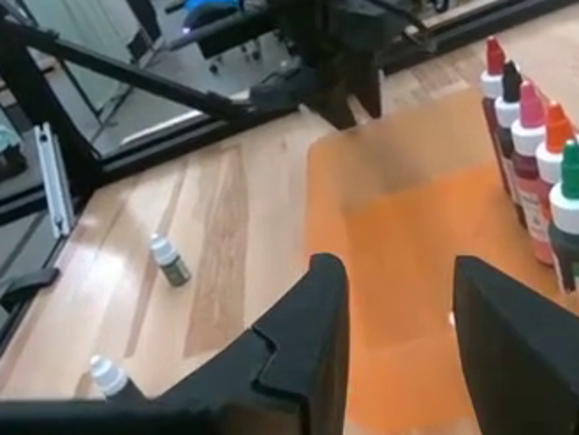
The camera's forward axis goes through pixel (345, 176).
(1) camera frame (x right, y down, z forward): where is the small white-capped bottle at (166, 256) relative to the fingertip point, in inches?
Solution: -6.4, 1.8, 14.5
